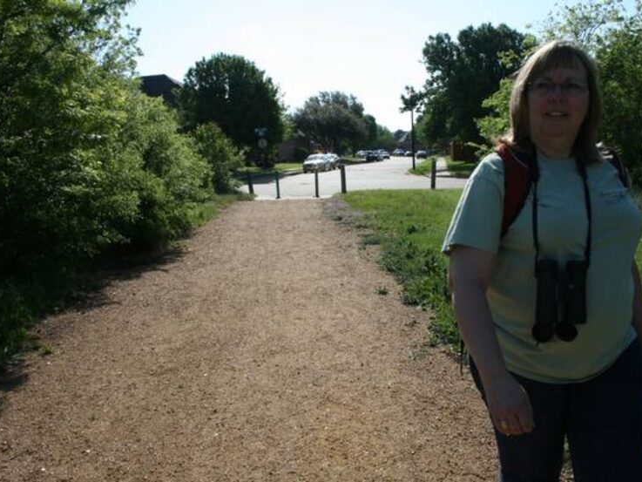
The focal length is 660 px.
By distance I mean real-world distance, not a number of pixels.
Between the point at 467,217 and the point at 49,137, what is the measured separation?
6.15 metres

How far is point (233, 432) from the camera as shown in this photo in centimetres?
406

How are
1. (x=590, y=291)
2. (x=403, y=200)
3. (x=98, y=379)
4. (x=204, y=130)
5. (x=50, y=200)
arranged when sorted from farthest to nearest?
(x=204, y=130), (x=403, y=200), (x=50, y=200), (x=98, y=379), (x=590, y=291)

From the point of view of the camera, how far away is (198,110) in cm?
5526

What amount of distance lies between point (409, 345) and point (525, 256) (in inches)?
142

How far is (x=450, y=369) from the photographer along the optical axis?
496 centimetres

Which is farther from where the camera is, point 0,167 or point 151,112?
point 151,112

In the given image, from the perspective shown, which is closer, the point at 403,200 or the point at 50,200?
the point at 50,200

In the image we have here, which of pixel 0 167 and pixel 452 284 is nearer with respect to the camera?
pixel 452 284

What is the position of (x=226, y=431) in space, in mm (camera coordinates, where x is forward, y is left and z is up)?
(4070, 574, -1166)

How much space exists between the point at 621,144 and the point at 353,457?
12650 mm

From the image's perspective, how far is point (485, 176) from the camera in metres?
2.07

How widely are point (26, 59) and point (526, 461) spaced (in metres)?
7.04

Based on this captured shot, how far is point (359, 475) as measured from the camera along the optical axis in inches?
138

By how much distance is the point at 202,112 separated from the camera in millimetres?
55036

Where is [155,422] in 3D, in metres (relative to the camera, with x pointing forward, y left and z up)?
(4.25, 1.05, -1.15)

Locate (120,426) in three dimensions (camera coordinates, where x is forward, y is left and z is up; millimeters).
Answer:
(4204, 1259, -1167)

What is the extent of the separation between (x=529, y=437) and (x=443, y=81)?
53208 mm

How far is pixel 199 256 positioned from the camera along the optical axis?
10.6 m

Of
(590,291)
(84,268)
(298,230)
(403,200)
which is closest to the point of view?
(590,291)

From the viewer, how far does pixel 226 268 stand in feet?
31.0

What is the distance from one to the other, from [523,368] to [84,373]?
403 centimetres

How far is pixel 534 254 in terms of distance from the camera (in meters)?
2.04
